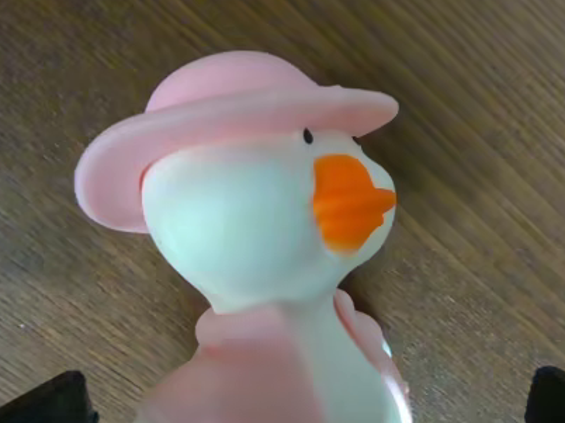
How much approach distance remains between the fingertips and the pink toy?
0.8 cm.
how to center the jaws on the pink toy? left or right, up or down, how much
1.4 cm left, then 4.6 cm up.
